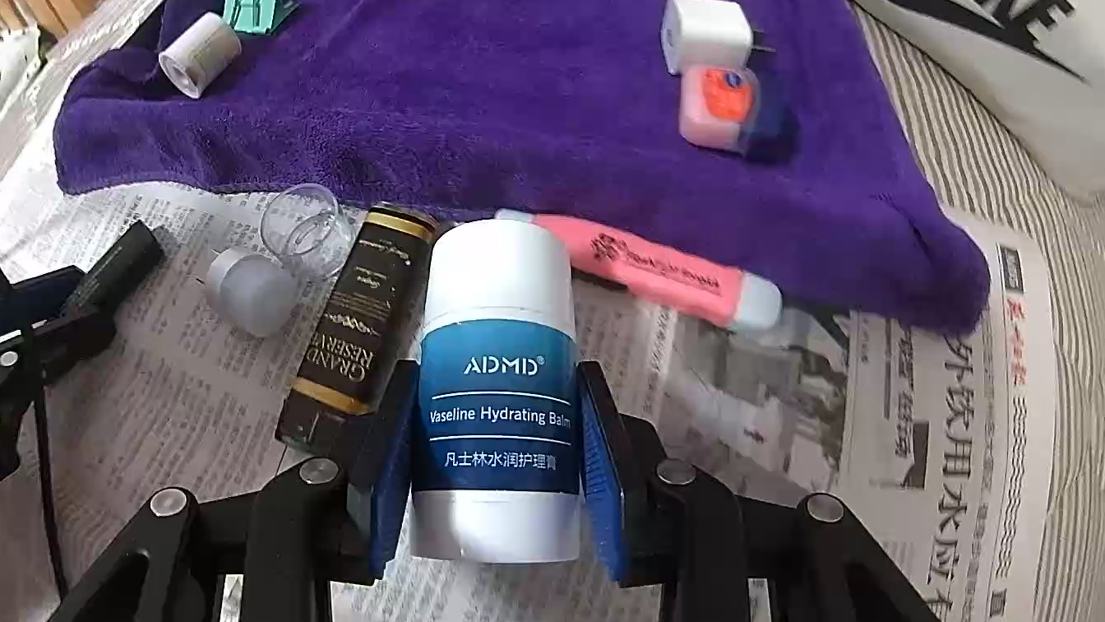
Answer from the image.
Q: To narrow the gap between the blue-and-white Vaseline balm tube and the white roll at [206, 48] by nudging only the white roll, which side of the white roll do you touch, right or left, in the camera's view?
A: Left.
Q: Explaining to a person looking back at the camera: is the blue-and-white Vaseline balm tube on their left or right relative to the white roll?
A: Left.
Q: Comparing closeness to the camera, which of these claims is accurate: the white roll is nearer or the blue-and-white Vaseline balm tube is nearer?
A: The blue-and-white Vaseline balm tube is nearer.
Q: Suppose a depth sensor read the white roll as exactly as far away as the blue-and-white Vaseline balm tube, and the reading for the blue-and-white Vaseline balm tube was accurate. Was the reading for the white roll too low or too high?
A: Too low.
